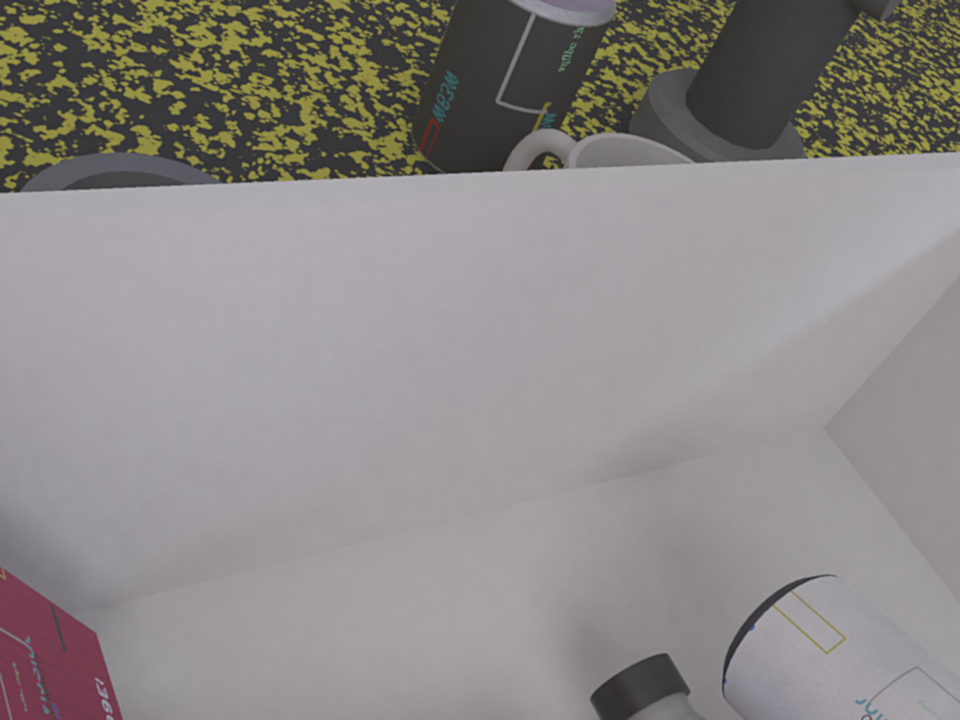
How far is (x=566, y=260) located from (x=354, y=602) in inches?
5.76

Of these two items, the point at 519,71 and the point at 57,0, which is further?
the point at 57,0

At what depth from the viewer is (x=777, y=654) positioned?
0.310 meters

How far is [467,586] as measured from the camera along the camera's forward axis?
0.393 meters

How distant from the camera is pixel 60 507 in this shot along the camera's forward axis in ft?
0.948

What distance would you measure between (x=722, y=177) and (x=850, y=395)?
0.755 ft

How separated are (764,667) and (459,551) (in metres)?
0.129

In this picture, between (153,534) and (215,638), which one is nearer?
(153,534)

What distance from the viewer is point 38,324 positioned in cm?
23.4

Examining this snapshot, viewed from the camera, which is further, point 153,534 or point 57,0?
point 57,0

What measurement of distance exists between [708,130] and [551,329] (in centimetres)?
33.4

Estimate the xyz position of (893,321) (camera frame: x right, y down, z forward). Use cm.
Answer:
(17.8, -1.7, 46.2)

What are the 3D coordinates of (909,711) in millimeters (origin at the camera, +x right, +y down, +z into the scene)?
(114, 93, 285)

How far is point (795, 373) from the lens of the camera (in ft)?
1.496

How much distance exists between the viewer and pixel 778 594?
322 millimetres

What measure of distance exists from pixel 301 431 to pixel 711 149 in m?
0.376

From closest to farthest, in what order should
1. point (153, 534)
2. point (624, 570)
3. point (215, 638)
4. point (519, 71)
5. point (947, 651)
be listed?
point (153, 534), point (215, 638), point (624, 570), point (947, 651), point (519, 71)

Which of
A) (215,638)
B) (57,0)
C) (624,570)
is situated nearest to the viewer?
(215,638)

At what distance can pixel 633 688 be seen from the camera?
33.5 cm

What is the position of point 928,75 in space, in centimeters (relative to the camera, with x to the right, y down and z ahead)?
(37.6, -23.8, 89.9)

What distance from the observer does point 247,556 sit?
0.358m

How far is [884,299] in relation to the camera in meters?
0.438
